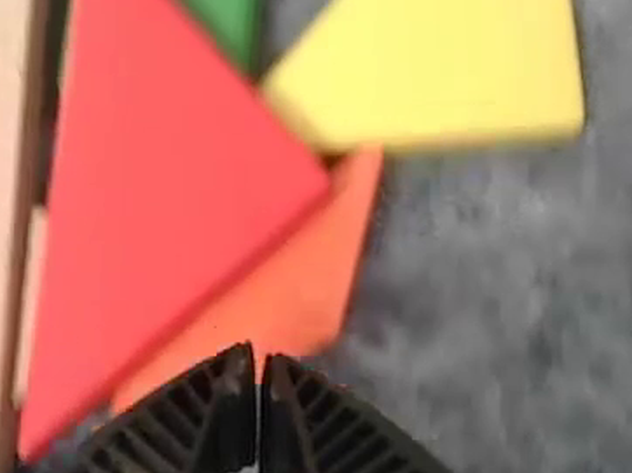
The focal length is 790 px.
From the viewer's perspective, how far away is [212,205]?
13.9 centimetres

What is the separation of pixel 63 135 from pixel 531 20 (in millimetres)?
87

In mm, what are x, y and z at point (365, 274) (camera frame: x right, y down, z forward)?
(9, 7, 142)

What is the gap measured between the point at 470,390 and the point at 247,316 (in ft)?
0.134

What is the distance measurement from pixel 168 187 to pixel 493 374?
6.5 cm

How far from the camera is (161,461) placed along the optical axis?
0.097 meters

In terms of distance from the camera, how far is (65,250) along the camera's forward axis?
5.50 inches

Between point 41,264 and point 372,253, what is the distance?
0.059m

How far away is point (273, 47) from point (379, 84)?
22mm

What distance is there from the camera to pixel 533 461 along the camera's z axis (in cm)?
13.5

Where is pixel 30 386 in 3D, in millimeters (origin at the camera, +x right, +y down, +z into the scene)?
(-50, 26, 137)

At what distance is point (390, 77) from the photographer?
145mm

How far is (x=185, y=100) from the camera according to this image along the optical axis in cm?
14.2

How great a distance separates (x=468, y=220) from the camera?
14.1cm

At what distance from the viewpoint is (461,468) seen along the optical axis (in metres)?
0.136

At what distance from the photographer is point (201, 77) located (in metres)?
0.143

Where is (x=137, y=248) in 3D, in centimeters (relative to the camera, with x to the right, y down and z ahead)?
(-3.2, 0.2, 13.9)

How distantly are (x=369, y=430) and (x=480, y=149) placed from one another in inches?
2.34
